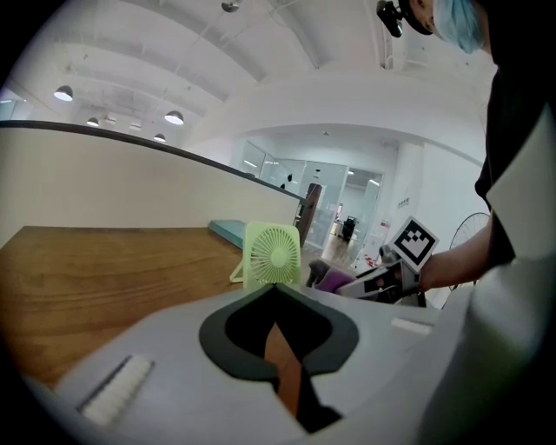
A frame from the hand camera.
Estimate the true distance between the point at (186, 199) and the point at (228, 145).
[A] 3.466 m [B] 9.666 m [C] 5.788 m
A
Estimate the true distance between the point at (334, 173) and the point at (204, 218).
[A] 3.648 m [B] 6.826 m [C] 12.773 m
A
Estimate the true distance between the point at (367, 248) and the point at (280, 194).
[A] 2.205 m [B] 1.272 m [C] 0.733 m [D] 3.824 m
A
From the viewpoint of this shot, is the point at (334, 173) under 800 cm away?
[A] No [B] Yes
B
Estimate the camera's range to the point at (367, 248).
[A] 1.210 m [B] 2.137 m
B
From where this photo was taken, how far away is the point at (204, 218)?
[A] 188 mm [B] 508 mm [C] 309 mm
B
